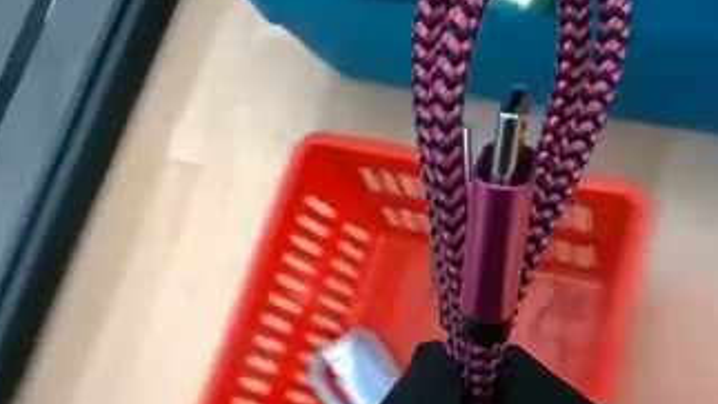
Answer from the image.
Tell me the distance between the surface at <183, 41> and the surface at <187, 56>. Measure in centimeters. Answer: That's roughly 1 centimeter.
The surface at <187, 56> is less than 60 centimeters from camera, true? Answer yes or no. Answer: yes
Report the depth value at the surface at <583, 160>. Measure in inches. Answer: The camera is 3 inches from the surface at <583, 160>.
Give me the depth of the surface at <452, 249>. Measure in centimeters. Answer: It's 9 centimeters away.
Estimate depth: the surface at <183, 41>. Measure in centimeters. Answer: I'd estimate 36 centimeters.
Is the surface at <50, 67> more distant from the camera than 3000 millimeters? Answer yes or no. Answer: no
